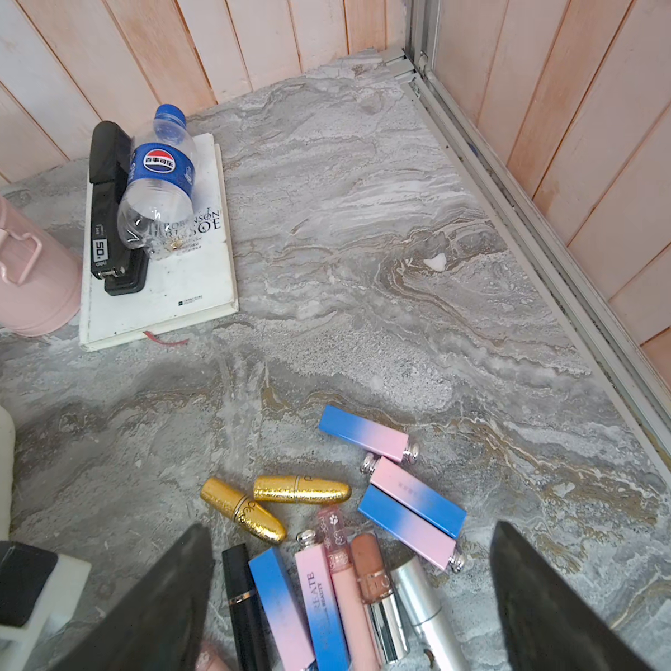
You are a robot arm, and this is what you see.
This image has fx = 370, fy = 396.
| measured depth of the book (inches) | 14.2 |
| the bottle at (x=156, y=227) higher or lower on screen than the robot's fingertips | higher |
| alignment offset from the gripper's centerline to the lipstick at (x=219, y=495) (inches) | left: 4.1, then down: 5.8 |
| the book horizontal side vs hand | left |
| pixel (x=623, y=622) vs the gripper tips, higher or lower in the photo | lower |
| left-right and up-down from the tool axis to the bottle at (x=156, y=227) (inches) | left: 7.0, then up: 0.6 |
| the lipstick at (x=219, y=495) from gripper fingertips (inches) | 9.1 |
